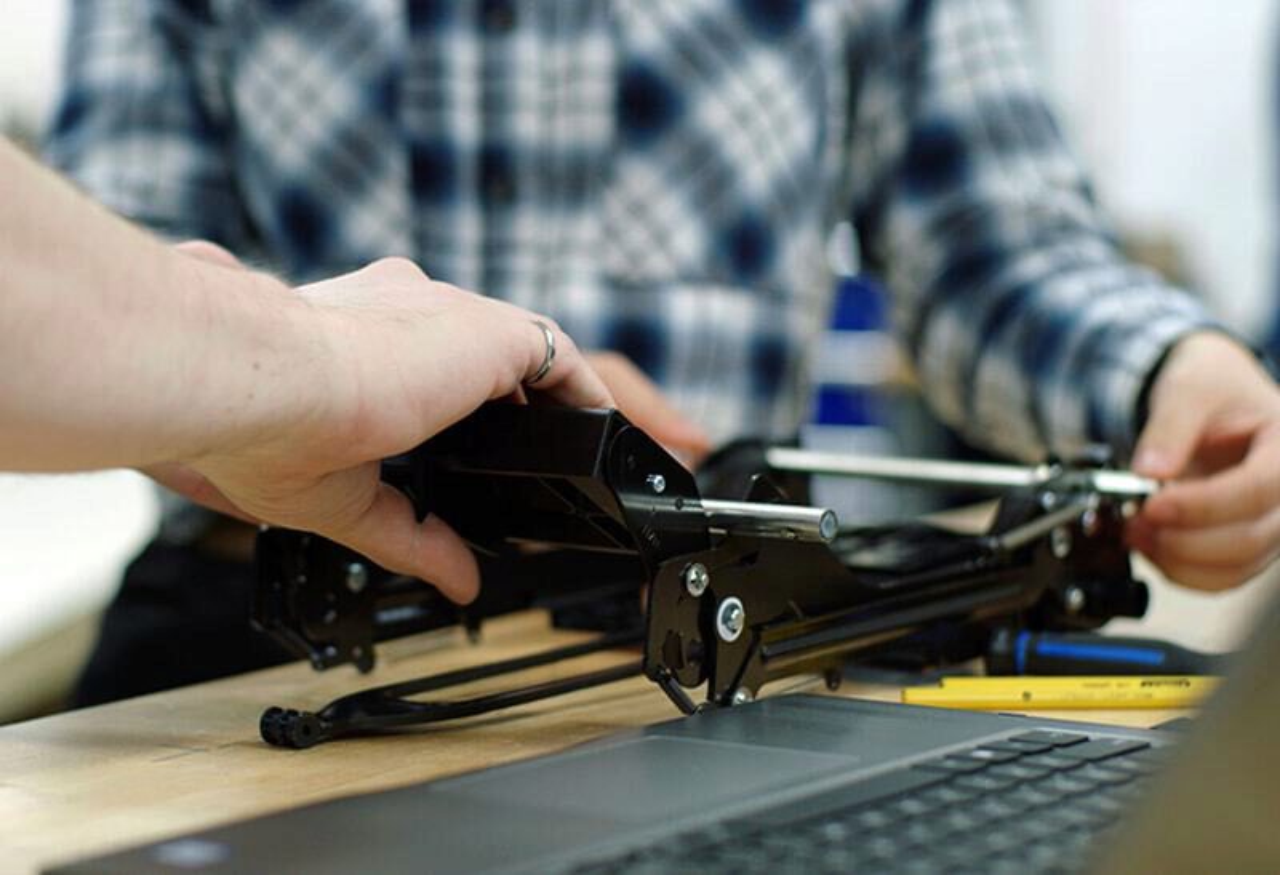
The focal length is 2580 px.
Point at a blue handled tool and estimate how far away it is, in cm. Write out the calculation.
Location: (1093, 655)
Edges: (988, 651), (1224, 661)
Size in pixels = √((1224 - 988)² + (661 - 651)²) = 236 px
Real size ≈ 9.5 cm
Depth = focal length · real size / size in pixels = 2580 · 9.5 / 236 = 103.9 cm
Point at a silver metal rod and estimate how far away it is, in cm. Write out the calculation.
Location: (957, 472)
Edges: (765, 456), (1159, 485)
Size in pixels = √((1159 - 765)² + (485 - 456)²) = 395 px
Real size ≈ 18.3 cm
Depth = focal length · real size / size in pixels = 2580 · 18.3 / 395 = 119.5 cm
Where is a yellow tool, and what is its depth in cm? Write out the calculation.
Location: (1066, 691)
Edges: (903, 695), (1210, 691)
Size in pixels = √((1210 - 903)² + (695 - 691)²) = 307 px
Real size ≈ 11.7 cm
Depth = focal length · real size / size in pixels = 2580 · 11.7 / 307 = 98.3 cm
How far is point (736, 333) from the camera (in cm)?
152.4
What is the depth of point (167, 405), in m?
0.82
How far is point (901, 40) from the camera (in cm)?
160.1
